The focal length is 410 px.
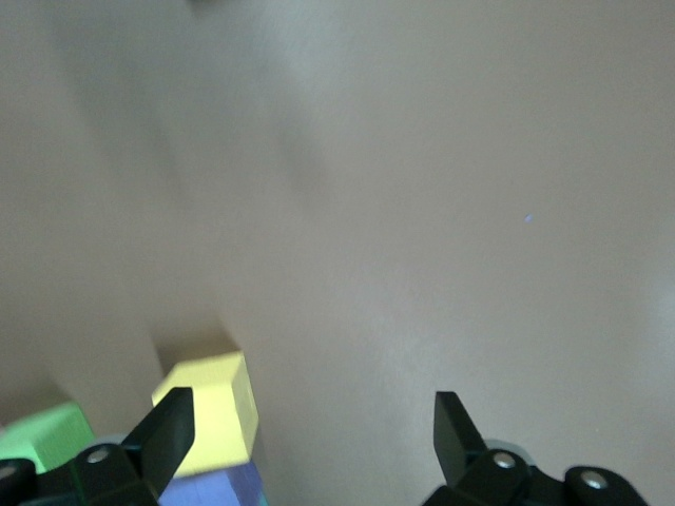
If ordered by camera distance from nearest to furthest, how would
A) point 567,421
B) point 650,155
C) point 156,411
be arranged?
point 156,411
point 650,155
point 567,421

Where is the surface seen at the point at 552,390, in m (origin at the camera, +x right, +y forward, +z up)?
(0.199, 0.382, -0.125)

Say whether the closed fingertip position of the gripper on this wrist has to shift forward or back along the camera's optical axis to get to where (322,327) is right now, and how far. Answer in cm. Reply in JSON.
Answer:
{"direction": "forward", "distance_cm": 19.4}

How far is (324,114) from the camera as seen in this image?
0.333m

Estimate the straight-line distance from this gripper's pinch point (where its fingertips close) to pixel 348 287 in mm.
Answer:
195

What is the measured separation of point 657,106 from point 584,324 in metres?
0.199

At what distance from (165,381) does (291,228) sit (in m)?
0.175

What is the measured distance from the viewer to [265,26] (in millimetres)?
321

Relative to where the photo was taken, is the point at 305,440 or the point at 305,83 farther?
the point at 305,440

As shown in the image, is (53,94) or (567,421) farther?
(567,421)

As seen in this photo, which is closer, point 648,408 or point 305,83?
point 305,83

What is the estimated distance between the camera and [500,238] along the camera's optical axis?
35.8cm

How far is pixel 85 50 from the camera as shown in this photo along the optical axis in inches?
12.41

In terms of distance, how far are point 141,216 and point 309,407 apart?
22.0 centimetres

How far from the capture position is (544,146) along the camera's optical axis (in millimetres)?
349

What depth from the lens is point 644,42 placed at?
342 mm

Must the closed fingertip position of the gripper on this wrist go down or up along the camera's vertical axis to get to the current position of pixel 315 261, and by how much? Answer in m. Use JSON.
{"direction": "up", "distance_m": 0.058}

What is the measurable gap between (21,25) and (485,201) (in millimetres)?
392

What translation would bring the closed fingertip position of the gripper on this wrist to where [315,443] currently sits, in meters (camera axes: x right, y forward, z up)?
(-0.013, 0.210, -0.108)

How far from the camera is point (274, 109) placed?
33.0cm

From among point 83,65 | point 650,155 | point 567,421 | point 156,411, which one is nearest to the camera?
point 156,411

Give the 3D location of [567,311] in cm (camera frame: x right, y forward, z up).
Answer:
(20.8, 37.2, -4.9)

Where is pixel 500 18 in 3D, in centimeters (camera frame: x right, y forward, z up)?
(13.1, 33.2, 19.6)

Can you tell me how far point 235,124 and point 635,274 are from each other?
0.378 meters

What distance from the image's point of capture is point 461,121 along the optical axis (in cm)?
34.1

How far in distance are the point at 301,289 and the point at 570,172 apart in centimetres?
25.5

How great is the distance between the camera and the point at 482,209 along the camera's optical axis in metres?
0.353
